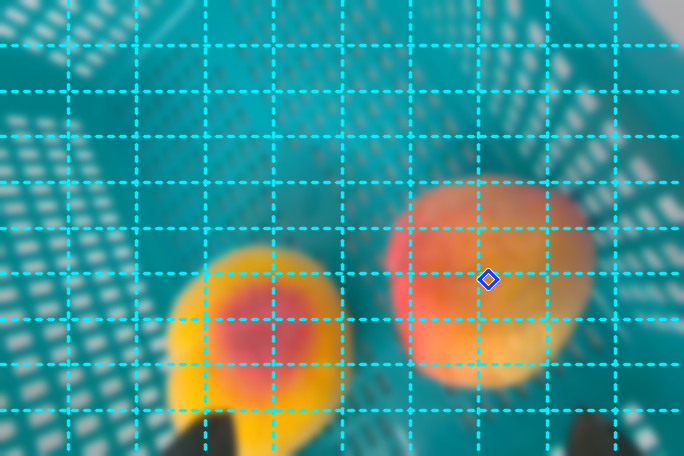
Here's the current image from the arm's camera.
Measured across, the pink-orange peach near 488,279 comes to 68 millimeters.
